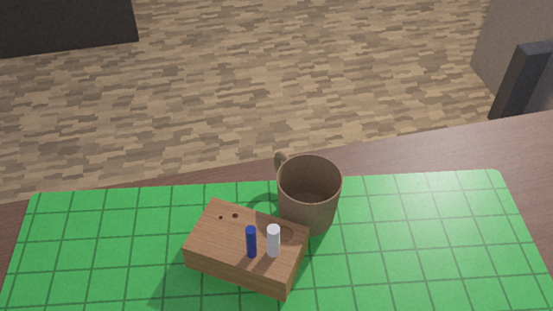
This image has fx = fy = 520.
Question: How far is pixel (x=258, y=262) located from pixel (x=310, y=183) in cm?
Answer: about 15.0 cm

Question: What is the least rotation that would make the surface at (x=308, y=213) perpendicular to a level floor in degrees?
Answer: about 3 deg

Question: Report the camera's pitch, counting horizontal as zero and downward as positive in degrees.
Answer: about 47 deg

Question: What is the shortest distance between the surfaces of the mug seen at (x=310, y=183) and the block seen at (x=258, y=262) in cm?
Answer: about 0.9 cm

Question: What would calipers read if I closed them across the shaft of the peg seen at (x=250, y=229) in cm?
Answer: about 1.2 cm

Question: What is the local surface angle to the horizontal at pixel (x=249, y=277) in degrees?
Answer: about 90 deg

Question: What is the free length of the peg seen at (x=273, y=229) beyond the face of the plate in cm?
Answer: about 4.6 cm

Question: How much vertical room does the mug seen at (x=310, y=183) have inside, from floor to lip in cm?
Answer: about 7.1 cm

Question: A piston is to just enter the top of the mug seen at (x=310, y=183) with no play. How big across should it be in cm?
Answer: about 7.7 cm

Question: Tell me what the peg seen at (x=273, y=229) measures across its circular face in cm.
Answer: about 1.4 cm

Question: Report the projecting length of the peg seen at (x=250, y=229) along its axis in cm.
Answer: about 4.9 cm

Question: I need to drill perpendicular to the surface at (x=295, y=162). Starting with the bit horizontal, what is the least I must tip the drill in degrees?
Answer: about 3 deg

